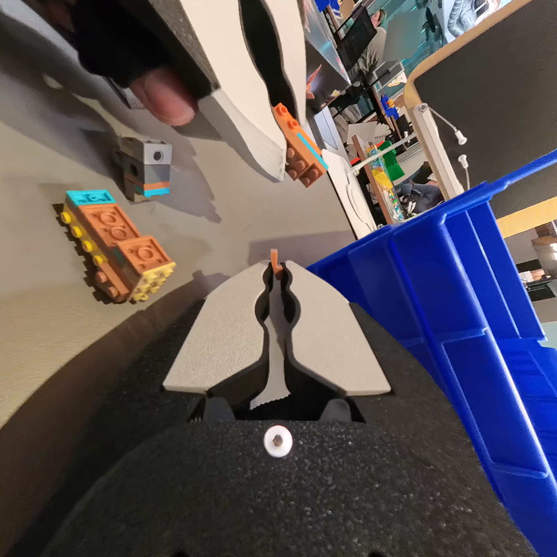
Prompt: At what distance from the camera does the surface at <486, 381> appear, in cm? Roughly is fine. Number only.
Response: 12

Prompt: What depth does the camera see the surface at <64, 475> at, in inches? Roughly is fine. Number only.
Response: 3

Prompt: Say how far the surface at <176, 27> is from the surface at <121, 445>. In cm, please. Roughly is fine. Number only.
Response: 11

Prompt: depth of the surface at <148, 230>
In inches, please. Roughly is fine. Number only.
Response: 5

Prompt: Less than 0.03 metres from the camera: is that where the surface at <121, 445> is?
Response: No

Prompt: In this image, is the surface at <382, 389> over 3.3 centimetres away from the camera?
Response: Yes

